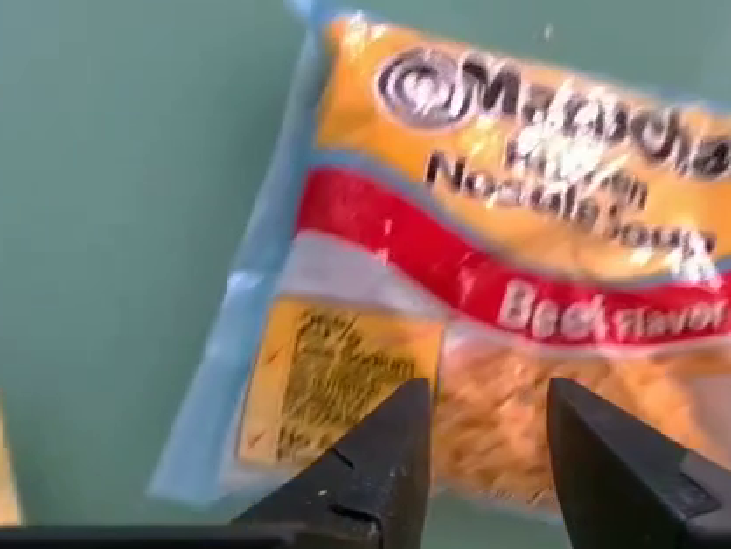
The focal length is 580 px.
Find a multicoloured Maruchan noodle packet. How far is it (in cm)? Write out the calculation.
Location: (539, 210)
Edge pixels: (490, 498), (544, 66)
Apparent size = √((544 − 490)² + (498 − 66)²) = 435 px
True size ≈ 9.9 cm
Distance = focal length × true size ÷ apparent size = 580 × 9.9 ÷ 435 = 13.2 cm
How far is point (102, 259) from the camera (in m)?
0.150
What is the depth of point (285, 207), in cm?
15.3
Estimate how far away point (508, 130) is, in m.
0.127
